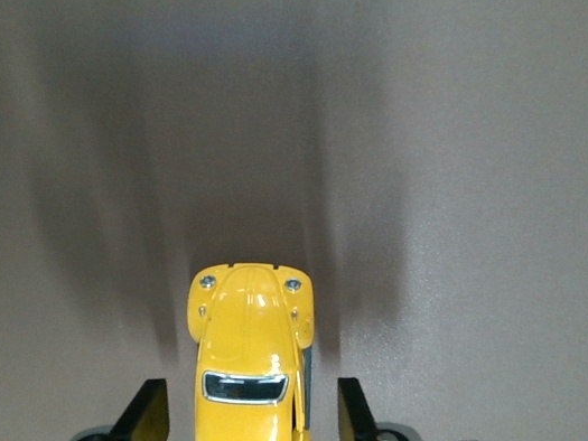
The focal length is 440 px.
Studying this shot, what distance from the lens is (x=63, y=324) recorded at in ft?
0.587

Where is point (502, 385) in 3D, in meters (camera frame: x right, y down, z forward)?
(0.084, 0.067, 0.174)

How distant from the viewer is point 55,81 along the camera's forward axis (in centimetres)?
16.5

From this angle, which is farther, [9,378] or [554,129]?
[9,378]

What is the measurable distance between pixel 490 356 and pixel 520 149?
0.081 meters

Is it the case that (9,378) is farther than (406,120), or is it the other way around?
(9,378)

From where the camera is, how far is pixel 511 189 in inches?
6.42

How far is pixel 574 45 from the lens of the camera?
155 millimetres

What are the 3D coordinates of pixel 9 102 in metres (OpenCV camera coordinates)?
(-0.112, -0.046, 0.167)

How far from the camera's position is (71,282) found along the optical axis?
0.176 meters

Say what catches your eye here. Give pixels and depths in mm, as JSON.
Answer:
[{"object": "yellow beetle car", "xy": [248, 397], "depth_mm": 138}]

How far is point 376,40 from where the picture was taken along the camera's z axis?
6.23 inches

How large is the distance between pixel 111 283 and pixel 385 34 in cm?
14.4

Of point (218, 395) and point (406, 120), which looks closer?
point (218, 395)

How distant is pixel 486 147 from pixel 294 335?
0.321 ft

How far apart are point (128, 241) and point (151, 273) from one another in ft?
0.053

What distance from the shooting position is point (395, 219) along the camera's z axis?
167 millimetres

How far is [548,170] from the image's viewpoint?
0.161 m
